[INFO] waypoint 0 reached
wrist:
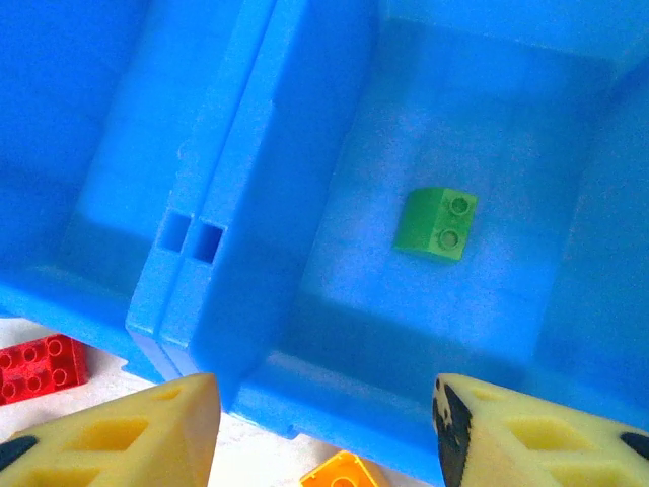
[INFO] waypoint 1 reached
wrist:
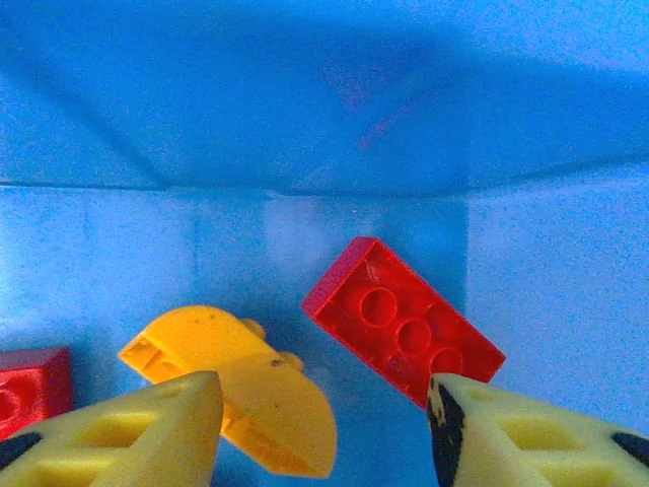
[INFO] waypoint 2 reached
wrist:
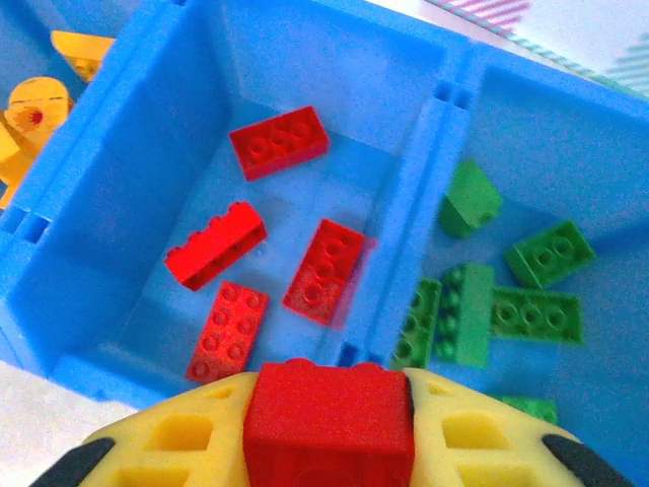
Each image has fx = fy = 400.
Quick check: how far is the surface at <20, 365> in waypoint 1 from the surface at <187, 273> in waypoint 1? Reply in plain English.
5.2 cm or so.

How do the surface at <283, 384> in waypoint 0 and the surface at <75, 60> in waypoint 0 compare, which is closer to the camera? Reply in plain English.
It's the surface at <283, 384> in waypoint 0.

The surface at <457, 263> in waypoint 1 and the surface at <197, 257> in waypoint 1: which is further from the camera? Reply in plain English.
That's the surface at <457, 263> in waypoint 1.

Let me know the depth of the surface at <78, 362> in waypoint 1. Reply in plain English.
It's roughly 12.8 cm from the lens.

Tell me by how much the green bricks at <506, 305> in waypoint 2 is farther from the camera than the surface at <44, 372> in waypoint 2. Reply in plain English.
by 5.8 cm

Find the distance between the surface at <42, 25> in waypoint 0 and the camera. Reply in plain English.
The camera is 19.4 cm from the surface at <42, 25> in waypoint 0.

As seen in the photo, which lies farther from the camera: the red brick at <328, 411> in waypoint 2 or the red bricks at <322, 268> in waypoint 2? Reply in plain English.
The red bricks, by depth.

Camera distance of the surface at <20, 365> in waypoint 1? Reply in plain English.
Its depth is about 11.3 cm.

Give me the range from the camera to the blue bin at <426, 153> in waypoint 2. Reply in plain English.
About 18.5 cm from the camera.

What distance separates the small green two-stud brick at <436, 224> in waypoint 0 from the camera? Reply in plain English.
18.5 cm.

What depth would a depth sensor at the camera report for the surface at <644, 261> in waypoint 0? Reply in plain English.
It's about 14.4 cm away.

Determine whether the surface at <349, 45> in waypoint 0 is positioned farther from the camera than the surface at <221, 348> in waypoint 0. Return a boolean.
True

